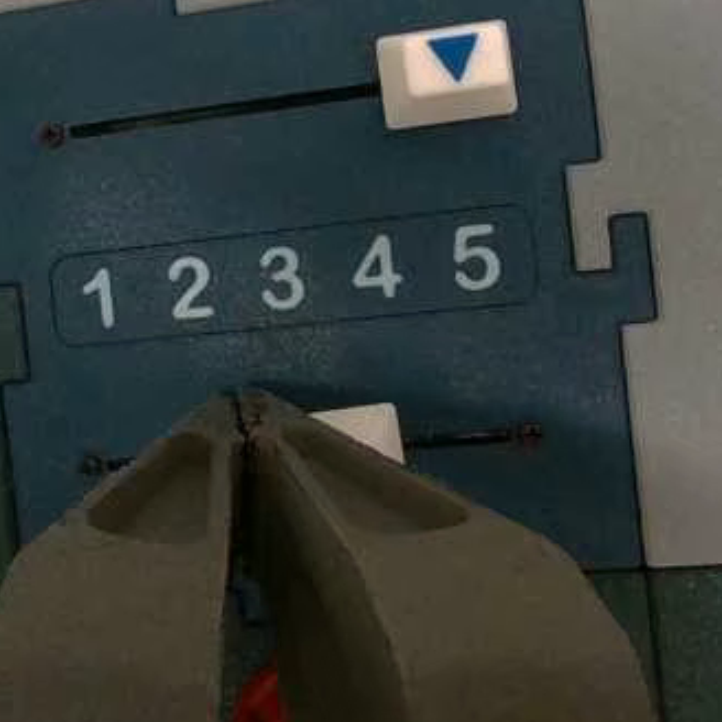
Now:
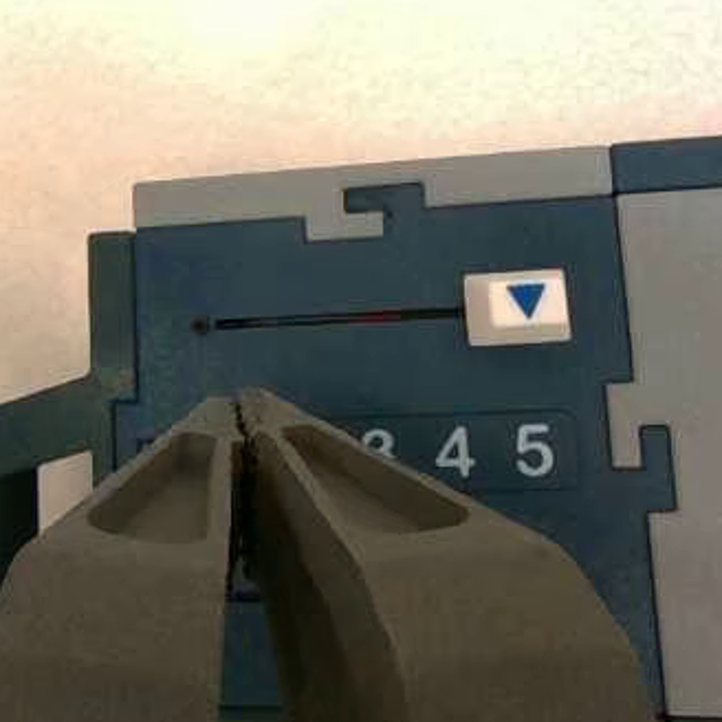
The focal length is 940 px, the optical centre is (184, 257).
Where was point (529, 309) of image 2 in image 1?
[458, 70]
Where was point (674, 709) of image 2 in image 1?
[655, 561]
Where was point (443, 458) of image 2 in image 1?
[362, 277]
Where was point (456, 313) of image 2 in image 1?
[370, 91]
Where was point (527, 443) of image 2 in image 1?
[466, 249]
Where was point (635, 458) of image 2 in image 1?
[603, 258]
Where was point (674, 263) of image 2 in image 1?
[651, 1]
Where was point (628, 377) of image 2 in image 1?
[593, 156]
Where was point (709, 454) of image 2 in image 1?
[698, 245]
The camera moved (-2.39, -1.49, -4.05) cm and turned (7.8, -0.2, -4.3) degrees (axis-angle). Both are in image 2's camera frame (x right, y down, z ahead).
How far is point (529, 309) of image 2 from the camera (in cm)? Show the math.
Same point in image 1: (458, 70)
Lens distortion: small
Without the rotation = (458, 70) rotated by (-7.8, 0.2, 4.3) degrees = (465, 221)
Parallax in y = 221 - 309 = -88 px
Pixels from centre = 221 - 257 = -36 px
Depth = (focal length * move down - pixels from centre * move ahead) / parallax = (940 * (-1.49) - (-36) * (-4.05)) / (-88) = (-1400.6 - 145.8) / (-88) = -1546.4 / (-88) = 17.6 cm
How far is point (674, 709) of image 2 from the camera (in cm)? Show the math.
Same point in image 1: (655, 561)
Lens distortion: too large to triangulate
Estimated depth ~ 17.1 cm
